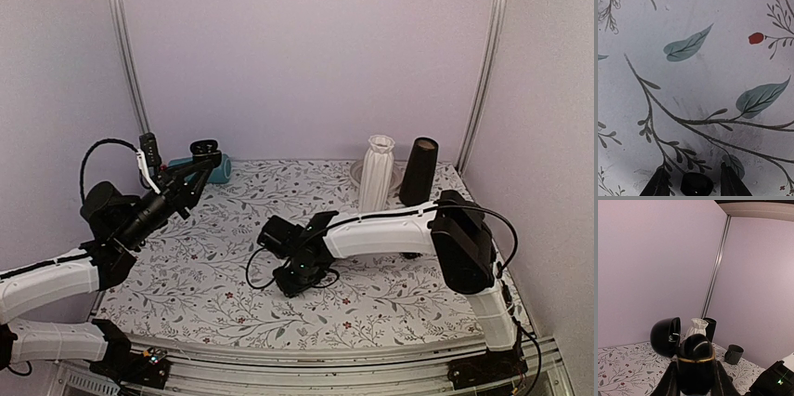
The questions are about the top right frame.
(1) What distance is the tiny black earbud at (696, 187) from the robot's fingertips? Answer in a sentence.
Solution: The tiny black earbud at (696, 187) lies roughly 0.007m from the fingertips.
